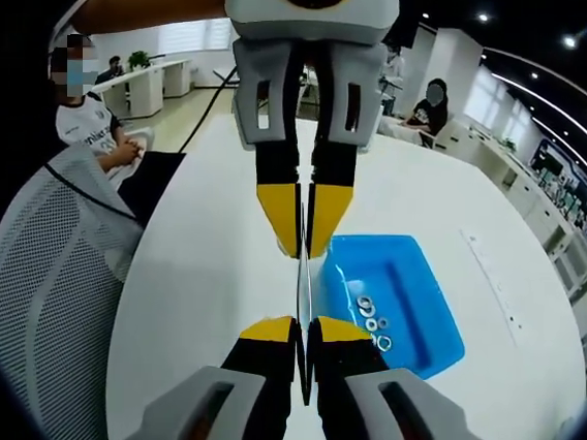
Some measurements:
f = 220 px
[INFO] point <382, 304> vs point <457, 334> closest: point <457, 334>
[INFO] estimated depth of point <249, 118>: 102 mm
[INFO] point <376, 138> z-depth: 642 mm
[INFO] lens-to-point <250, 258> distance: 255 mm
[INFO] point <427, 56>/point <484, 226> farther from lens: point <427, 56>
